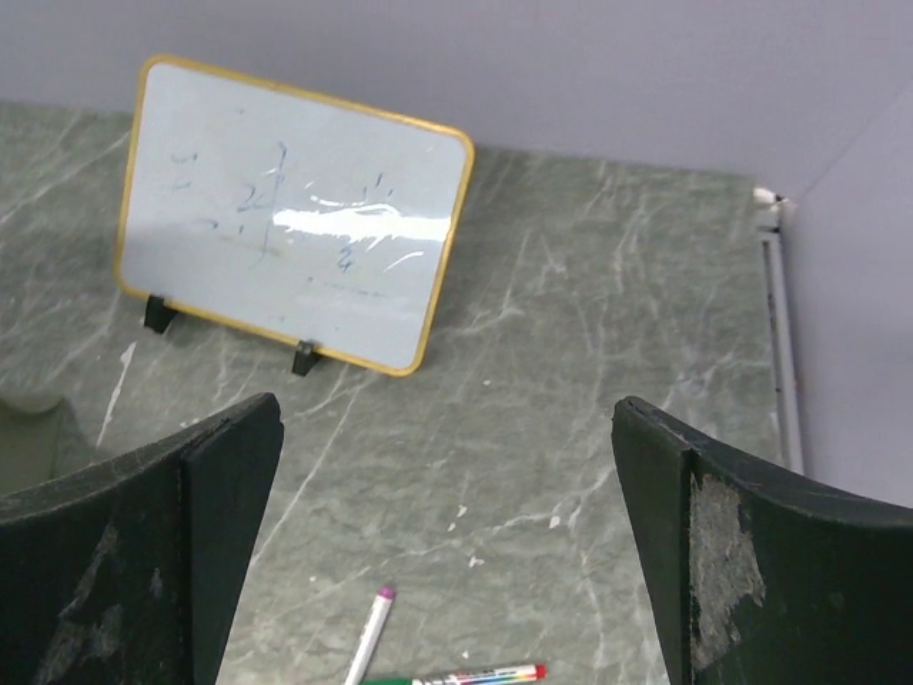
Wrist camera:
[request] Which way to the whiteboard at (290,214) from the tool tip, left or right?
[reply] Left, as far as I can tell.
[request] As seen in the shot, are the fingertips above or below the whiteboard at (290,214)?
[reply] In the shot, the fingertips are below the whiteboard at (290,214).
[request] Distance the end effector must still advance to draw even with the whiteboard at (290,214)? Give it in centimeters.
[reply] About 30.5cm.
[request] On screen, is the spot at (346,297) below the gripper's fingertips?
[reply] No.
